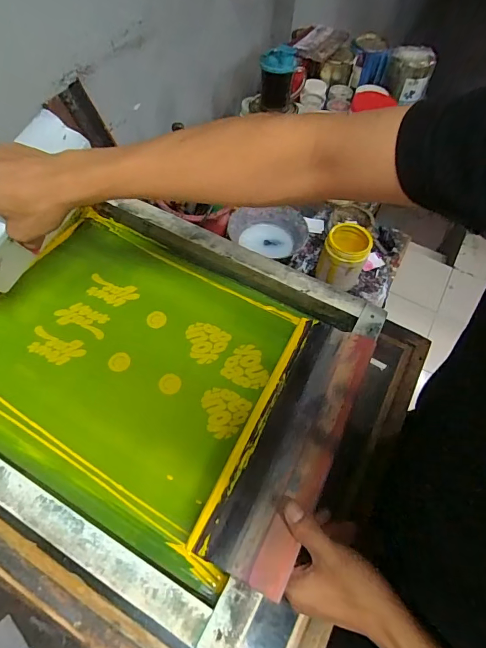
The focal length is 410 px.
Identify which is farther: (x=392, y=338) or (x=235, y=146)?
(x=392, y=338)

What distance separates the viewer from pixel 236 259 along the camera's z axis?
0.558m

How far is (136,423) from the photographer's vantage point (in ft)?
1.518

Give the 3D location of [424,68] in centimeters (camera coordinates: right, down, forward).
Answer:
(45.4, -63.7, 101.4)

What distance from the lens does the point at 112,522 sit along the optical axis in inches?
15.99

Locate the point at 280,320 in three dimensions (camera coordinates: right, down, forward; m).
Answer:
(0.050, -0.004, 0.550)

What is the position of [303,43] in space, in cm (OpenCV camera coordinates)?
(15.1, -70.0, 101.4)

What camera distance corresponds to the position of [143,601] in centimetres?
33.8

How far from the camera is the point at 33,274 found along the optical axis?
1.876 ft

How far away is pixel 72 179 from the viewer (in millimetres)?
369

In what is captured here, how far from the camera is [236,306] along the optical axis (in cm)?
56.5

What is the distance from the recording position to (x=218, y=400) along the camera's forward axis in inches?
19.05

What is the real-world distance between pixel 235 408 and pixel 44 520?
0.219 meters

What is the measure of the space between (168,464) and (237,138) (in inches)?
13.08

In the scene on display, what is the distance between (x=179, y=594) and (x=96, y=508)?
0.125 m

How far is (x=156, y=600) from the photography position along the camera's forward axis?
0.339 meters

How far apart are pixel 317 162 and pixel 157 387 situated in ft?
1.007

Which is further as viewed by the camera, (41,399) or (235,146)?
(41,399)

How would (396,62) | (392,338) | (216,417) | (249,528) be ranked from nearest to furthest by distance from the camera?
1. (249,528)
2. (216,417)
3. (392,338)
4. (396,62)

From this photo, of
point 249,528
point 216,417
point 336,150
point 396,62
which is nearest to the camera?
point 336,150

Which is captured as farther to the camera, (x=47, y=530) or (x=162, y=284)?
(x=162, y=284)

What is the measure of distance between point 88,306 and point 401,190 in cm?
41.5

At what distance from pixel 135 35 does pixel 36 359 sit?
0.645m
